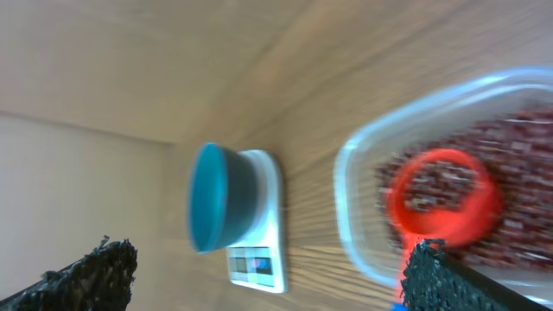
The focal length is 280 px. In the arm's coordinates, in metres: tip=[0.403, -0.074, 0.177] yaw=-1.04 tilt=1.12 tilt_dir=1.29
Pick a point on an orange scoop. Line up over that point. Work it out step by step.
Orange scoop: at (460, 227)
Going straight down, the gripper lands at: (460, 247)
Offset right in the image ≈ 0.007 m
Offset up in the image ≈ 0.012 m
Image right, in the arm's axes = (cos(yaw), sin(yaw)) = (cos(-1.04), sin(-1.04)) = (0.506, -0.862)
Image up, in the arm's axes = (-sin(yaw), cos(yaw)) = (0.862, 0.506)
Move = offset right × image right + offset up × image up = 0.007 × (0.506, -0.862) + 0.012 × (0.862, 0.506) = (0.014, 0.000) m
Target = tip + move = (0.403, -0.074) + (0.014, 0.000) = (0.417, -0.074) m
Distance to move = √(0.014² + 0.000²) = 0.014 m
Lined up already (within 0.02 m)? 0.014 < 0.02, so yes
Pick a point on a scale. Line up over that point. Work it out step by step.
Scale: at (256, 263)
Going straight down, the gripper lands at: (460, 247)
Offset right in the image ≈ -0.312 m
Offset up in the image ≈ -0.035 m
Image right, in the arm's axes = (cos(yaw), sin(yaw)) = (cos(-1.04), sin(-1.04)) = (0.506, -0.862)
Image up, in the arm's axes = (-sin(yaw), cos(yaw)) = (0.862, 0.506)
Move = offset right × image right + offset up × image up = -0.312 × (0.506, -0.862) + (-0.035) × (0.862, 0.506) = (-0.188, 0.251) m
Target = tip + move = (0.403, -0.074) + (-0.188, 0.251) = (0.215, 0.177) m
Distance to move = √((-0.188)² + 0.251²) = 0.314 m
Lined up already (within 0.02 m)? 0.314 ≥ 0.02, so no
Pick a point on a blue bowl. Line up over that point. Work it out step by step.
Blue bowl: at (225, 172)
Going straight down, the gripper lands at: (460, 247)
Offset right in the image ≈ -0.250 m
Offset up in the image ≈ 0.086 m
Image right, in the arm's axes = (cos(yaw), sin(yaw)) = (cos(-1.04), sin(-1.04)) = (0.506, -0.862)
Image up, in the arm's axes = (-sin(yaw), cos(yaw)) = (0.862, 0.506)
Move = offset right × image right + offset up × image up = -0.250 × (0.506, -0.862) + 0.086 × (0.862, 0.506) = (-0.052, 0.259) m
Target = tip + move = (0.403, -0.074) + (-0.052, 0.259) = (0.351, 0.185) m
Distance to move = √((-0.052)² + 0.259²) = 0.264 m
Lined up already (within 0.02 m)? 0.264 ≥ 0.02, so no
